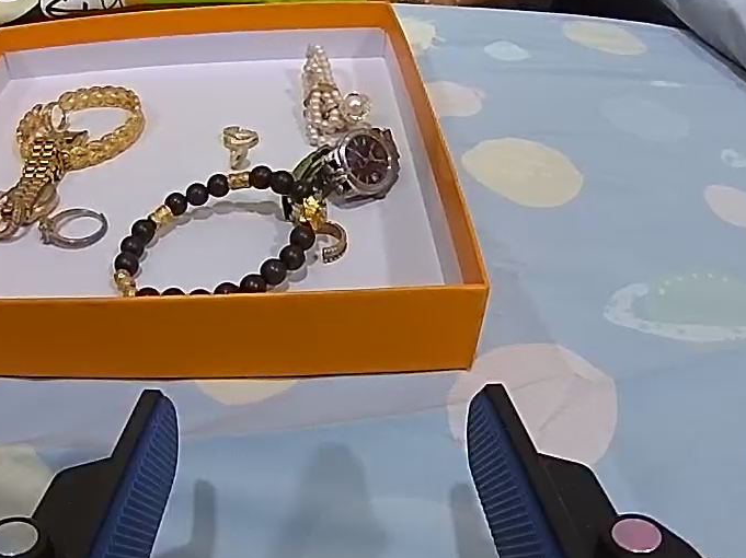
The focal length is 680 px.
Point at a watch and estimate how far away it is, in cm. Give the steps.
Position in the image: (357, 167)
Endpoints: (337, 139), (358, 203)
Size in the image = sqrt((358 - 337)**2 + (203 - 139)**2) = 67 px
True size ~ 2.4 cm
Depth = focal length * true size / size in the image = 680 * 2.4 / 67 = 24.4 cm
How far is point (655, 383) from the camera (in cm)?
17.5
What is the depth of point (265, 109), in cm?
29.8
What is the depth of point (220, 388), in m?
0.178
